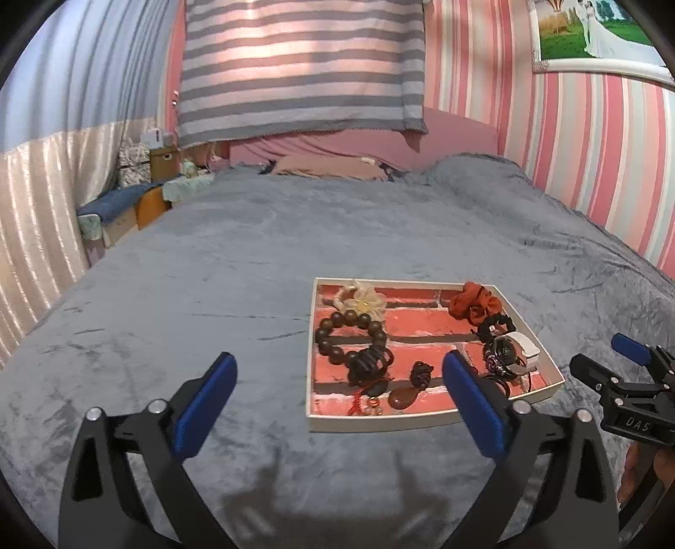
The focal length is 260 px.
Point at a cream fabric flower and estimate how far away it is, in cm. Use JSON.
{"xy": [366, 300], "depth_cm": 38.1}
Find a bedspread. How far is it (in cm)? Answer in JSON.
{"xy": [221, 275], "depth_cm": 45.0}
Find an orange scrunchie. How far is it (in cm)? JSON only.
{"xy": [474, 303], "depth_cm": 36.9}
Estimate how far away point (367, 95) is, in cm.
141.2
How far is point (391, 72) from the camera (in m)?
1.32
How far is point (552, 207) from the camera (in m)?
0.92
